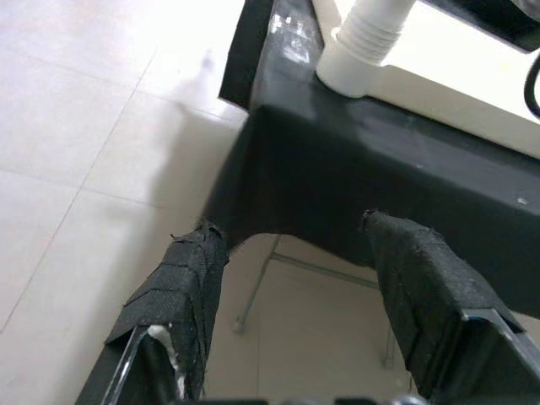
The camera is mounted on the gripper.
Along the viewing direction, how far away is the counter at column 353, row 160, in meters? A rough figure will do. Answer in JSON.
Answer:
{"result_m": 0.25}
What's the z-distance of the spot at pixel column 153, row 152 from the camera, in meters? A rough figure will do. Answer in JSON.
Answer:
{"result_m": 1.06}
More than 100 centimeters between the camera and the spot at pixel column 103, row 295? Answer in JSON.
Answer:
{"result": false}
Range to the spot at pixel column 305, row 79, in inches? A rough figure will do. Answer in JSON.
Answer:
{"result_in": 11}
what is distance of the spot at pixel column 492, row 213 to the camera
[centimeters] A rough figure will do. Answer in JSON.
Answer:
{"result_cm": 28}
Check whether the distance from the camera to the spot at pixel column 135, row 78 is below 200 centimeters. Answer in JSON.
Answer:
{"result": true}
